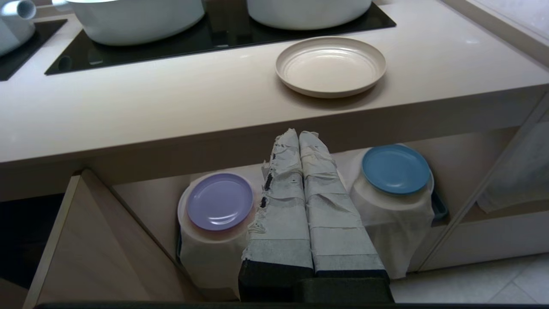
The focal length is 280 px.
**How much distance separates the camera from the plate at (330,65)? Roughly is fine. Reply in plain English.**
55cm from the camera.

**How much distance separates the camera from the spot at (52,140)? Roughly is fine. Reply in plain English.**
46cm from the camera.

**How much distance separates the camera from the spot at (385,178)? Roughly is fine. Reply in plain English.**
85cm from the camera.

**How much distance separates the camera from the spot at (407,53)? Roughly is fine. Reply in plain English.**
56cm from the camera.

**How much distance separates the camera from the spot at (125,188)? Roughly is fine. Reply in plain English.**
57cm from the camera.

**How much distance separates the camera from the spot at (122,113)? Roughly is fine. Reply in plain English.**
50cm from the camera.

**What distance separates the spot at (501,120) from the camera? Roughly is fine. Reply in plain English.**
The camera is 51cm from the spot at (501,120).

